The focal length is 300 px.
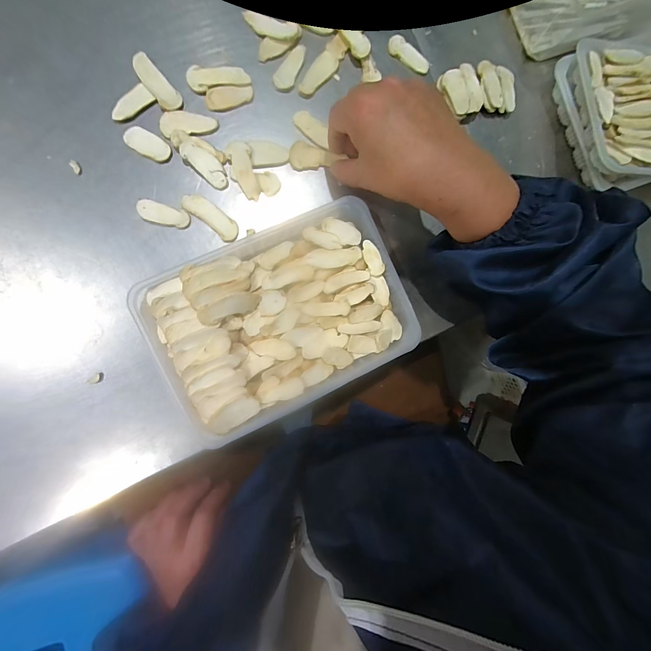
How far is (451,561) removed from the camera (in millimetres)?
166

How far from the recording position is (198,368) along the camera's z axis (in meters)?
0.26

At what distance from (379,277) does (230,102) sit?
0.22 meters

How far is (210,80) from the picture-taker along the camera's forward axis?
28.9cm

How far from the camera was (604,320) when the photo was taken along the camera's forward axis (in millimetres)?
215

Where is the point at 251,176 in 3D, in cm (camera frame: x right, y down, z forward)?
(-7.2, -14.4, 29.4)

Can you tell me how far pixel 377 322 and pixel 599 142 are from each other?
0.29 m

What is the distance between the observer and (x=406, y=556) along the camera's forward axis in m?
0.17

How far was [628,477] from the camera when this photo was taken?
0.17m

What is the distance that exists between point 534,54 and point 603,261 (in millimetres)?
315

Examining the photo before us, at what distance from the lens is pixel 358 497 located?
0.692 feet

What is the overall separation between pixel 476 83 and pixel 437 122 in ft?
0.62

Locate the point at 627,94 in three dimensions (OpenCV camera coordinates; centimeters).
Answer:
(31.5, -24.1, 31.6)

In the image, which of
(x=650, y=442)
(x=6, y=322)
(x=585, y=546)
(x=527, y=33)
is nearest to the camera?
(x=585, y=546)

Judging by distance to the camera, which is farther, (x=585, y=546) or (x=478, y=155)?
(x=478, y=155)

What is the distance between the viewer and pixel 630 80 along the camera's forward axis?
1.057 feet

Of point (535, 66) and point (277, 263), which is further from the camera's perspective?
point (535, 66)

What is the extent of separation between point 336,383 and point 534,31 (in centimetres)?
46.0

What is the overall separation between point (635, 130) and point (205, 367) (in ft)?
1.57

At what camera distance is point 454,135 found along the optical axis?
211 mm

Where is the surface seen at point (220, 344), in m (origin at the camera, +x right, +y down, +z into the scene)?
(-0.093, 0.017, 0.268)

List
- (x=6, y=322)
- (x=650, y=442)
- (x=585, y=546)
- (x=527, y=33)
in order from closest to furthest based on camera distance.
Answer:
(x=585, y=546)
(x=650, y=442)
(x=6, y=322)
(x=527, y=33)

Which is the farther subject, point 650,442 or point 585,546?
point 650,442
